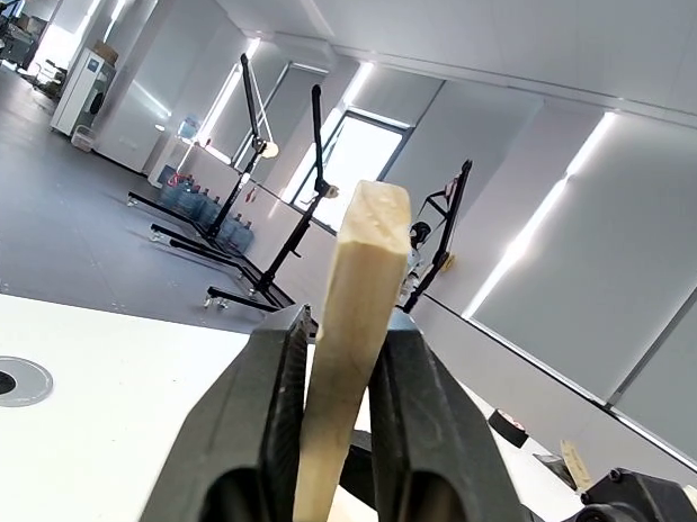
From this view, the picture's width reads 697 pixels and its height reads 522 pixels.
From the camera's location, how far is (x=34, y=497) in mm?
197

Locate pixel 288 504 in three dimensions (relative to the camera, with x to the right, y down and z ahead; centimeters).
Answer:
(-1.1, 4.4, 5.9)

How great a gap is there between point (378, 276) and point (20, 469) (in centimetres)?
29.4

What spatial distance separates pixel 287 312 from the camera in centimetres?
8.9

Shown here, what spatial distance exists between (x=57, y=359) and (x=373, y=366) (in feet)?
1.213

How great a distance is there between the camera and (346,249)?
0.204ft

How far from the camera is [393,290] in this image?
0.064 m

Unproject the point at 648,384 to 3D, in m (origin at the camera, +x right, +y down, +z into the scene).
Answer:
(1.658, 0.683, 1.861)

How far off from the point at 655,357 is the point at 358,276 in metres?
2.544

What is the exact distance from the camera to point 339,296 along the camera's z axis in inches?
2.54

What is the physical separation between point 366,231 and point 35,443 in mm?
309

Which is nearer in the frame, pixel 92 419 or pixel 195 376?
pixel 92 419

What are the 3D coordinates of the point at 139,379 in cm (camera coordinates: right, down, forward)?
(-21.7, 12.3, 34.5)

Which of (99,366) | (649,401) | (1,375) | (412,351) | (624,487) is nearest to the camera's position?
(412,351)

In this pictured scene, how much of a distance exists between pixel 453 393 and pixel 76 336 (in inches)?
16.53

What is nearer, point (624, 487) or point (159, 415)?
point (624, 487)

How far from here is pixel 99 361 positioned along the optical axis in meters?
0.335

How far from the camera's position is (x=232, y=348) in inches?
20.25

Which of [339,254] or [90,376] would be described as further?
[90,376]

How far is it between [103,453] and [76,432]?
1.09 inches

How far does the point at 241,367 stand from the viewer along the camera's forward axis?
6.6cm

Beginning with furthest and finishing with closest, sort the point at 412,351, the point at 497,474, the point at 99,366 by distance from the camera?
the point at 99,366, the point at 412,351, the point at 497,474

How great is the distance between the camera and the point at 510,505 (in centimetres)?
4.4
